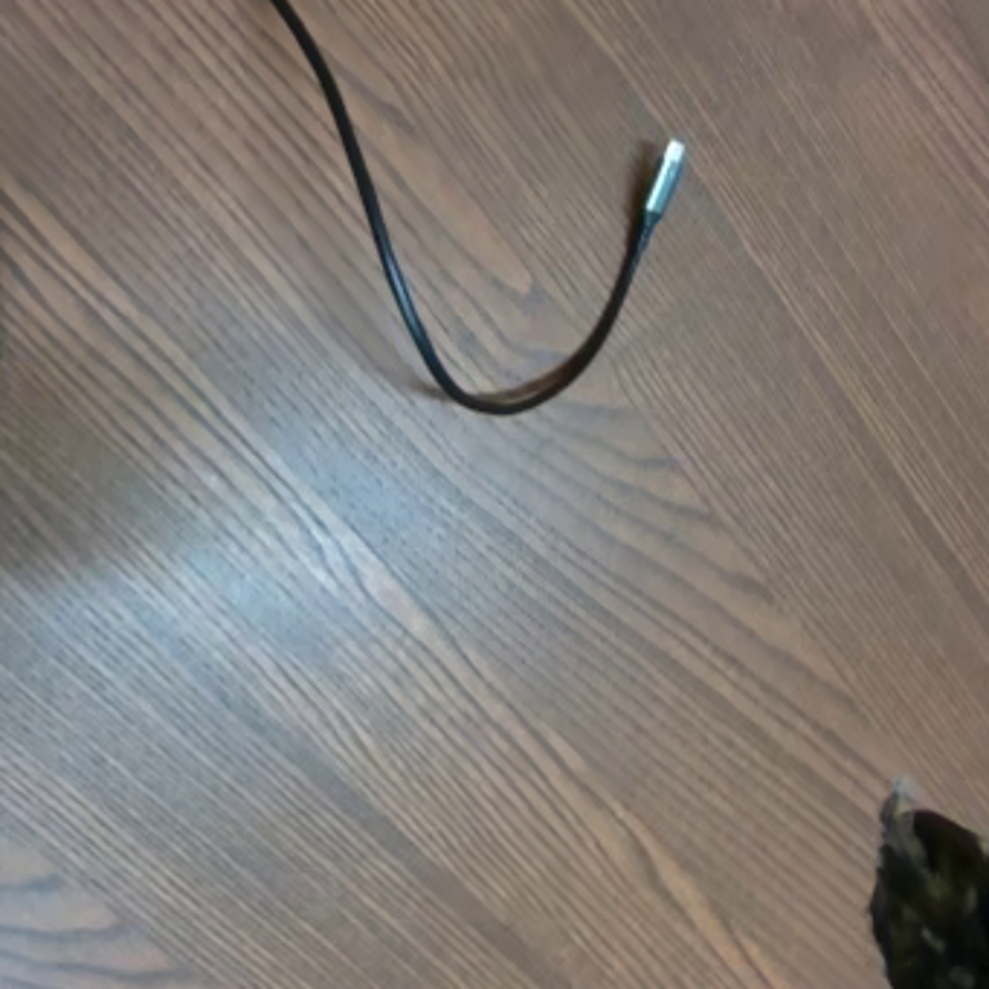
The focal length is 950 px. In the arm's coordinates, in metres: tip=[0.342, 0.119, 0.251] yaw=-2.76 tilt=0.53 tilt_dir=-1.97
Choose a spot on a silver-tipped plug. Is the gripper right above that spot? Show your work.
Silver-tipped plug: pixel (671, 169)
Spot straight below the gripper: (151, 547)
Gap right in the picture: about 0.204 m
Gap up in the picture: about 0.148 m
Picture right, in the arm's axes = (cos(yaw), sin(yaw)) = (cos(-2.76), sin(-2.76)) = (-0.928, -0.372)
Picture up, in the arm's axes = (-sin(yaw), cos(yaw)) = (0.372, -0.928)
Move = gap right * picture right + gap up * picture up = 0.204 * (-0.928, -0.372) + 0.148 * (0.372, -0.928) = (-0.134, -0.213) m
Target = tip + move = (0.342, 0.119) + (-0.134, -0.213) = (0.208, -0.094) m
Distance to move = sqrt((-0.134)^2 + (-0.213)^2) = 0.252 m
Lined up (within 0.02 m)? 0.252 >= 0.02, so no
